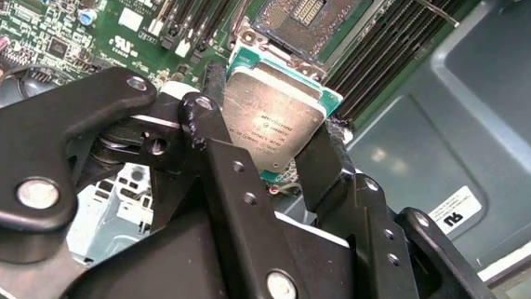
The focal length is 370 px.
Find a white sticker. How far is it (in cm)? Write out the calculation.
Pixel: (462, 206)
Edges: (447, 199), (464, 221)
Span in the image = √((464 − 447)² + (221 − 199)²) = 28 px
Actual span ≈ 1.4 cm
Depth = focal length × actual span ÷ span in the image = 370 × 1.4 ÷ 28 = 18.5 cm
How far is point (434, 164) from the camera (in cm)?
21.1
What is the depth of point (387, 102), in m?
0.273
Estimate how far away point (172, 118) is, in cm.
10.9
